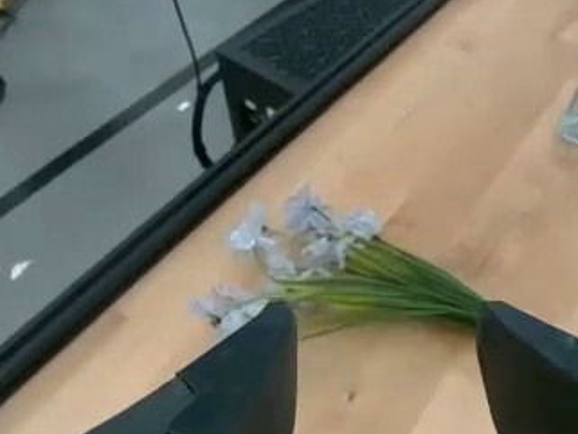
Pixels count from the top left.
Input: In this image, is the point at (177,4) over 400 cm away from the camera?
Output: no
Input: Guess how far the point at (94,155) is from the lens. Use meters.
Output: The point at (94,155) is at a depth of 1.887 m.
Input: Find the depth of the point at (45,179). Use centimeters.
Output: Looking through the camera, the point at (45,179) is about 183.6 cm away.
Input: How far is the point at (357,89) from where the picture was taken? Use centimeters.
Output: In camera coordinates, the point at (357,89) has a depth of 55.0 cm.
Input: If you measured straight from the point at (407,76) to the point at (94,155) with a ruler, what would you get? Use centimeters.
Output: Going straight from the point at (407,76) to the point at (94,155) covers 151.4 cm.
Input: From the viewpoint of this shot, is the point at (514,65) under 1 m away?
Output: yes
